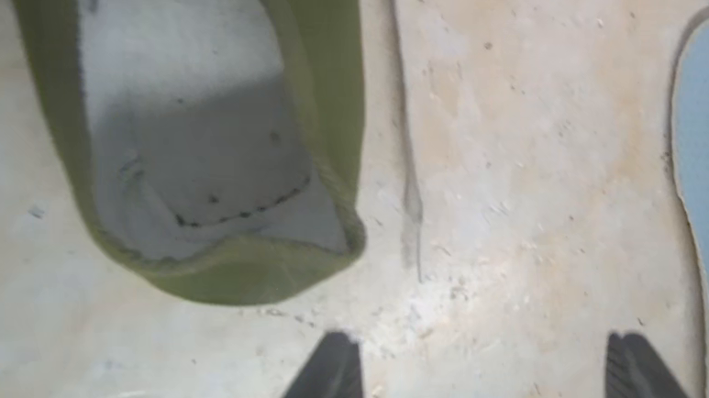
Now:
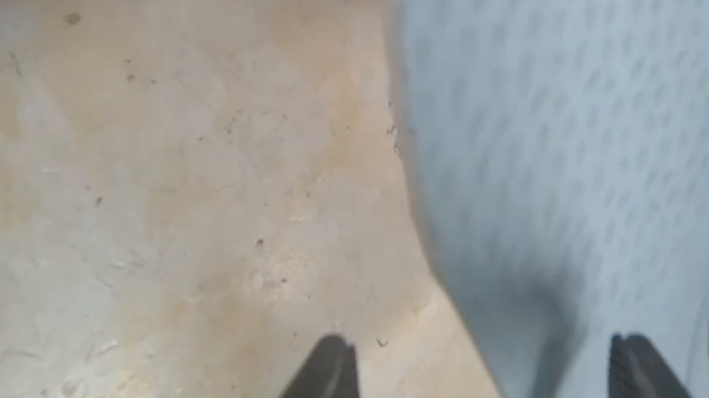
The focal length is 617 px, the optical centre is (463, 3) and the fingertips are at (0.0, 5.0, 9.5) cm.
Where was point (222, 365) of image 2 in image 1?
[541, 299]
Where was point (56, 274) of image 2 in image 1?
[464, 206]
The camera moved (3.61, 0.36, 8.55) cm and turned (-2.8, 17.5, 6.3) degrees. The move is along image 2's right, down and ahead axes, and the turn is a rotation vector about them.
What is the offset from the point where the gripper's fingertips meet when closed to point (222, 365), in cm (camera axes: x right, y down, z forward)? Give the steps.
In image 1: (541, 299)
Lens distortion: small
Without the rotation = (541, 299) rotated by (2.8, -17.5, -6.3) degrees = (382, 263)
Disparity in x = 382 - 222 = 160 px
Pixels from centre = 382 - 463 = -81 px
Depth = (focal length * move right - pixels from centre * move ahead) / disparity = (617 * 3.61 - (-81) * 8.55) / 160 = (2227.37 - (-692.55)) / 160 = 2919.92 / 160 = 18.2 cm
Right of the camera ~ -7.1 cm
Down from the camera ~ 10.0 cm
Offset = (right, down, depth) - fingertips = (-7.1, 10.0, 18.2) - (0.0, 5.0, 9.5) = (-7.1, 5.0, 8.7) cm
Would closing now pinch that exact spot? no
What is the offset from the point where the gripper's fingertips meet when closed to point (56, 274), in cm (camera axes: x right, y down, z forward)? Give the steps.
In image 1: (464, 206)
Lens distortion: small
Without the rotation = (464, 206) rotated by (2.8, -17.5, -6.3) degrees = (293, 190)
Disparity in x = 293 - 56 = 237 px
Pixels from centre = 293 - 463 = -170 px
Depth = (focal length * move right - pixels from centre * move ahead) / disparity = (617 * 3.61 - (-170) * 8.55) / 237 = (2227.37 - (-1453.5)) / 237 = 3680.87 / 237 = 15.5 cm
Right of the camera ~ -10.3 cm
Down from the camera ~ 6.4 cm
Offset = (right, down, depth) - fingertips = (-10.3, 6.4, 15.5) - (0.0, 5.0, 9.5) = (-10.3, 1.4, 6.0) cm
Would closing now pinch that exact spot? no
